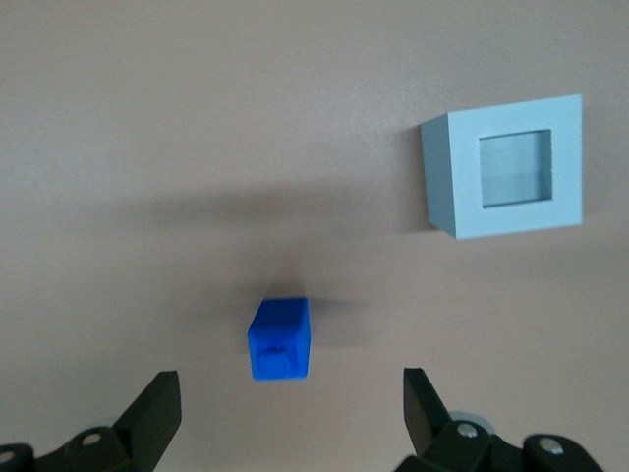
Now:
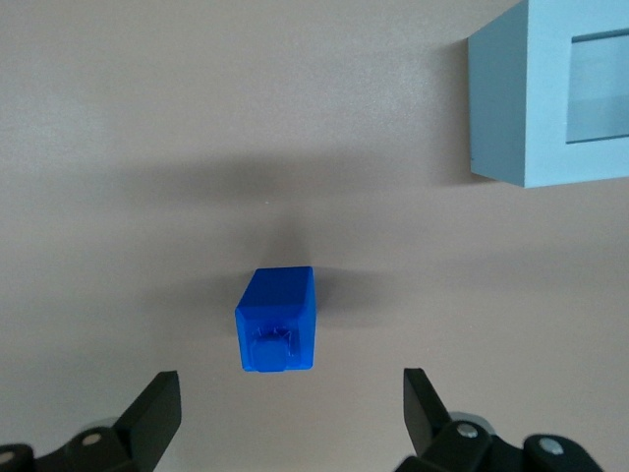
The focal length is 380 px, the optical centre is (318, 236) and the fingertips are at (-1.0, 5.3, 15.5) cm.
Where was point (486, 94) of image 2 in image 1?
[432, 168]
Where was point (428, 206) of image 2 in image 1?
[396, 248]
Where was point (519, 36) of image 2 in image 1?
[445, 136]
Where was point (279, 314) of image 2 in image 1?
[281, 334]
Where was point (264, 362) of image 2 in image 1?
[270, 373]
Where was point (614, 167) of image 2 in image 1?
[518, 223]
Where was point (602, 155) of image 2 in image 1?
[509, 215]
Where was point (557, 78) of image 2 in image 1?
[473, 164]
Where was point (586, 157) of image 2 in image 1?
[497, 217]
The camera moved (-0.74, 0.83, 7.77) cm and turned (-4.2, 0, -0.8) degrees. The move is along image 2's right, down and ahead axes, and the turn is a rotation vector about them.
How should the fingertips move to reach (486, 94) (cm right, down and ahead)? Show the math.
Match in image 1: (432, 168)
Lens distortion: small
Corrected for the turn = (432, 168) rotated by (4.2, 0, 0.8) degrees = (435, 140)
Disparity in x = 435 - 486 = -51 px
Pixels from centre = 435 - 318 = 117 px
Depth = (focal length × move right - pixels from centre × move ahead) / disparity = (380 × (-0.74) - 117 × 7.77) / (-51) = (-281.2 - 909.09) / (-51) = -1190.29 / (-51) = 23.3 cm
Right of the camera = (x - centre x) × depth / focal length = (486 - 318) × 23.3 / 380 = 10.3 cm
Down from the camera = (y - centre y) × depth / focal length = (94 - 236) × 23.3 / 380 = -8.7 cm
Offset = (right, down, depth) - fingertips = (10.3, -8.7, 23.3) - (-1.0, 5.3, 15.5) = (11.3, -14.0, 7.8) cm
If I closed now, would that point be between the fingertips? no
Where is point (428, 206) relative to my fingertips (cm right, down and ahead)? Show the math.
Match in image 1: (396, 248)
Lens distortion: small
Corrected for the turn = (396, 248) rotated by (4.2, 0, 0.8) degrees = (396, 221)
Disparity in x = 396 - 428 = -32 px
Pixels from centre = 396 - 318 = 78 px
Depth = (focal length × move right - pixels from centre × move ahead) / disparity = (380 × (-0.74) - 78 × 7.77) / (-32) = (-281.2 - 606.06) / (-32) = -887.26 / (-32) = 27.7 cm
Right of the camera = (x - centre x) × depth / focal length = (428 - 318) × 27.7 / 380 = 8.0 cm
Down from the camera = (y - centre y) × depth / focal length = (206 - 236) × 27.7 / 380 = -2.2 cm
Offset = (right, down, depth) - fingertips = (8.0, -2.2, 27.7) - (-1.0, 5.3, 15.5) = (9.0, -7.5, 12.2) cm
If I closed now, would that point be between the fingertips? no
